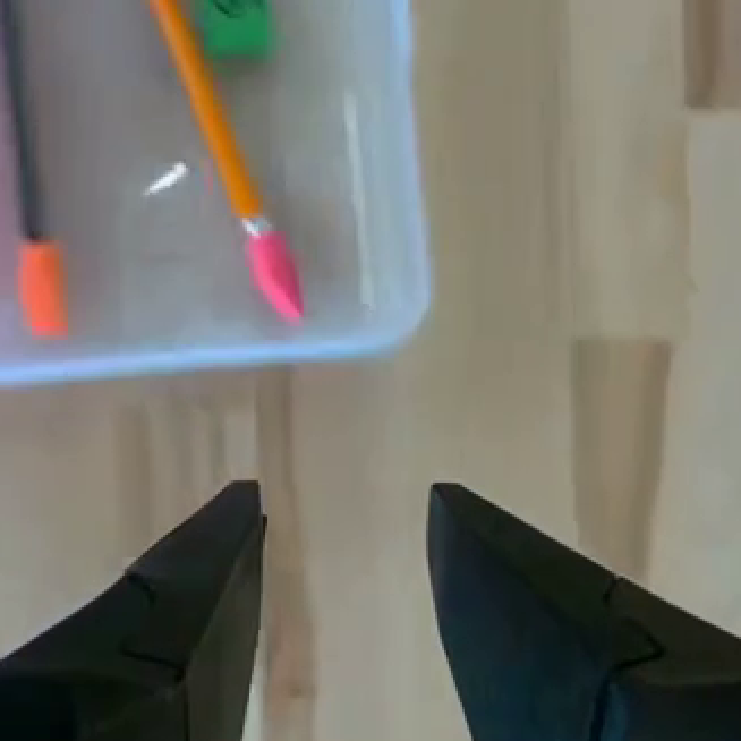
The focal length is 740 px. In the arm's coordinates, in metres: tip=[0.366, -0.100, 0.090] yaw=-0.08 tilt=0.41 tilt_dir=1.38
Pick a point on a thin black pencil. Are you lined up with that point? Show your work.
Thin black pencil: at (21, 162)
Going straight down, the gripper lands at: (309, 479)
Offset right in the image ≈ -0.081 m
Offset up in the image ≈ 0.090 m
Image right, in the arm's axes = (cos(yaw), sin(yaw)) = (cos(-0.08), sin(-0.08)) = (0.997, -0.080)
Image up, in the arm's axes = (-sin(yaw), cos(yaw)) = (0.080, 0.997)
Move = offset right × image right + offset up × image up = -0.081 × (0.997, -0.080) + 0.090 × (0.080, 0.997) = (-0.074, 0.096) m
Goal = tip + move = (0.366, -0.100) + (-0.074, 0.096) = (0.292, -0.004) m
Distance to move = √((-0.074)² + 0.096²) = 0.121 m
Lined up (within 0.02 m)? 0.121 ≥ 0.02, so no
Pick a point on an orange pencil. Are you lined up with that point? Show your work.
Orange pencil: at (214, 132)
Going straight down, the gripper lands at: (309, 479)
Offset right in the image ≈ -0.028 m
Offset up in the image ≈ 0.097 m
Image right, in the arm's axes = (cos(yaw), sin(yaw)) = (cos(-0.08), sin(-0.08)) = (0.997, -0.080)
Image up, in the arm's axes = (-sin(yaw), cos(yaw)) = (0.080, 0.997)
Move = offset right × image right + offset up × image up = -0.028 × (0.997, -0.080) + 0.097 × (0.080, 0.997) = (-0.020, 0.099) m
Goal = tip + move = (0.366, -0.100) + (-0.020, 0.099) = (0.346, -0.001) m
Distance to move = √((-0.020)² + 0.099²) = 0.101 m
Lined up (within 0.02 m)? 0.101 ≥ 0.02, so no
